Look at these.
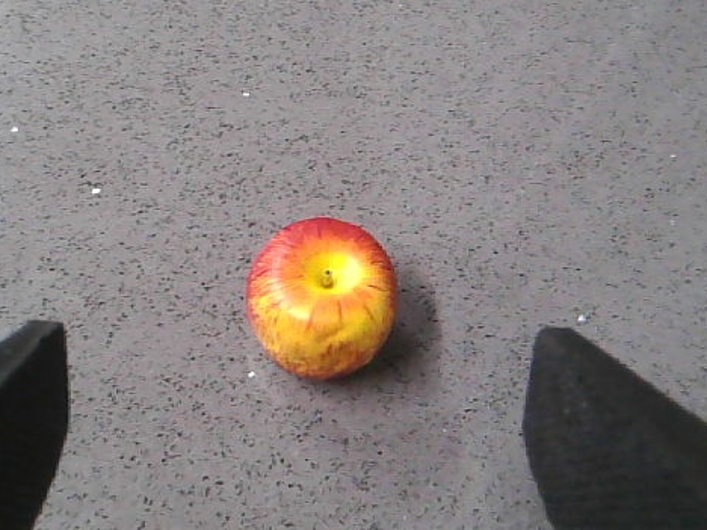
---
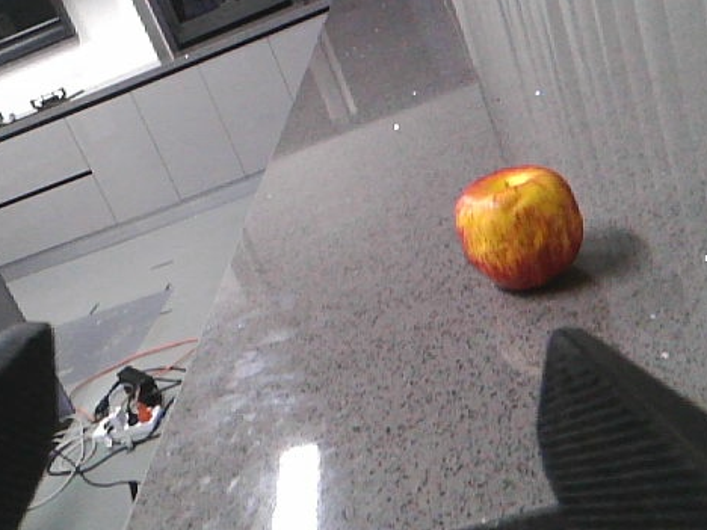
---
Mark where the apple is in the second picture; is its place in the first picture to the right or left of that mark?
left
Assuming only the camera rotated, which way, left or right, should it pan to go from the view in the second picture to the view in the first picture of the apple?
right
